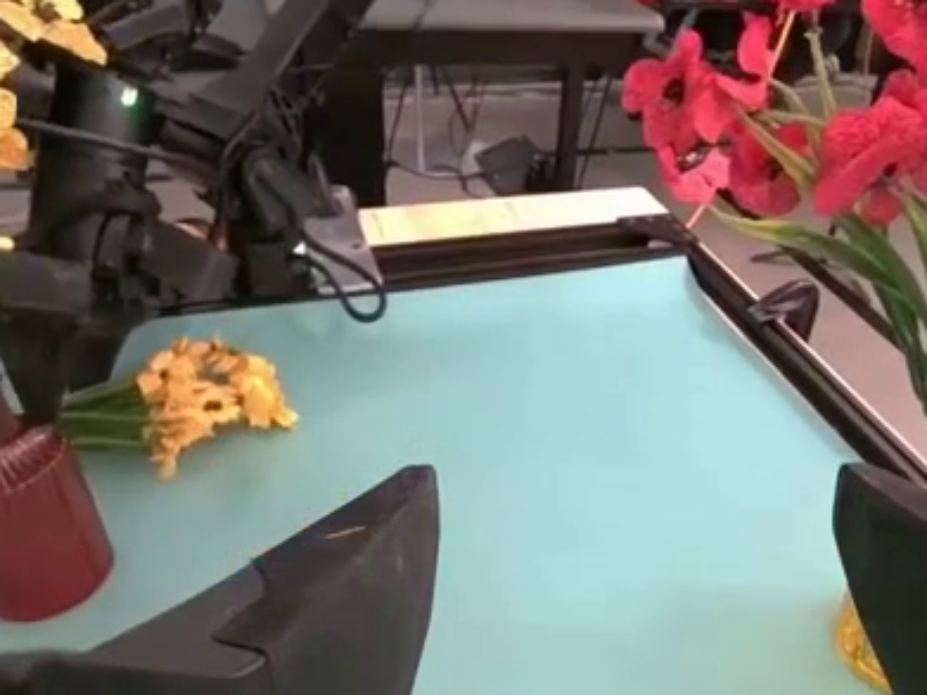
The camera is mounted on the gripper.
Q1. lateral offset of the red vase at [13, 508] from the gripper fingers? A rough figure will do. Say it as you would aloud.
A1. ten inches left

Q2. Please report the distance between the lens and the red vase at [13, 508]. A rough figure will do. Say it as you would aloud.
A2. thirteen inches

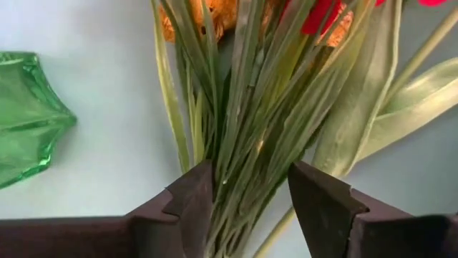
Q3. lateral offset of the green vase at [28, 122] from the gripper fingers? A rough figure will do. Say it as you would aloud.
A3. four inches left

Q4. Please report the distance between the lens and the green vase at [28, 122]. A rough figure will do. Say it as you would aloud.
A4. four inches

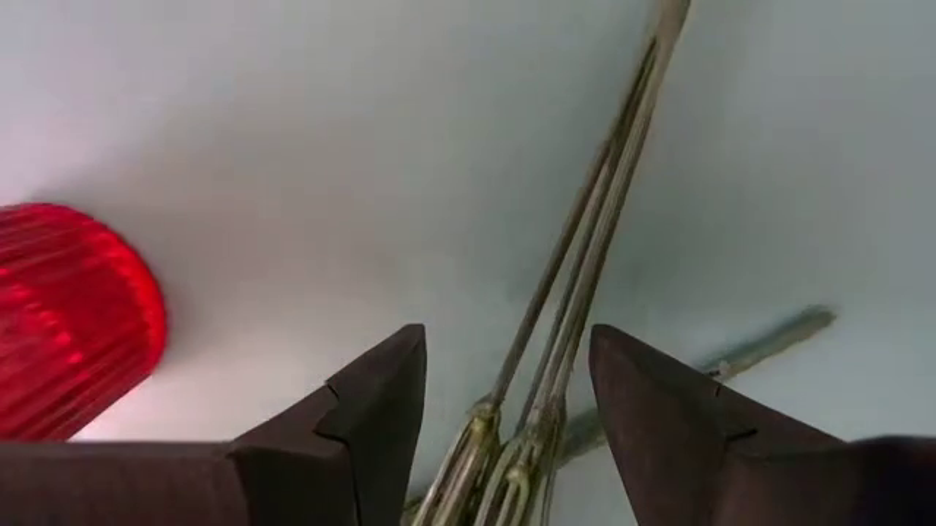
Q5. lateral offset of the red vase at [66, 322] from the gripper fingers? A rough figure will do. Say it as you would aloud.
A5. four inches left

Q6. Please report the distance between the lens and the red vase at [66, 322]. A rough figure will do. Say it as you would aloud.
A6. four inches

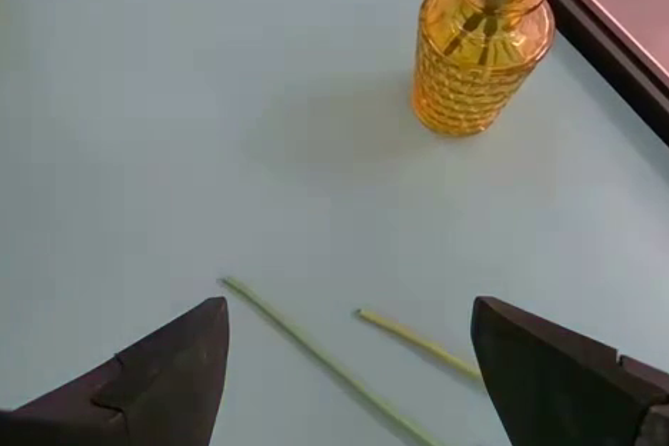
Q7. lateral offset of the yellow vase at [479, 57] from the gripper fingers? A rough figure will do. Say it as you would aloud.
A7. three inches right

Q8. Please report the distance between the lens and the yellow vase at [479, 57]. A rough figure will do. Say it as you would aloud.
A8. nine inches

